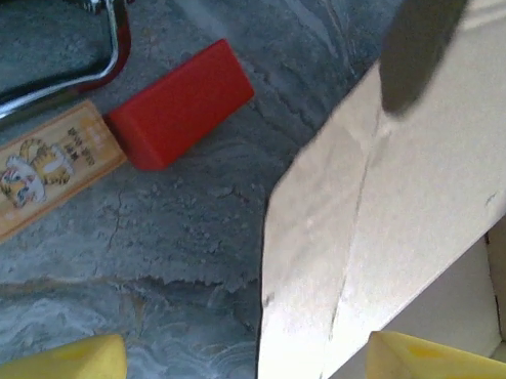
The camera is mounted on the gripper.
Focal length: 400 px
- Which way should I push the red block @ (162, 122) to get it farther from the wooden block @ (18, 182): right or left, from the camera's view?
- Right
- If the wrist rolled 180 degrees so the camera is upside down, would the wooden block @ (18, 182) show up to the right or left of the red block @ (162, 122)?
- Right
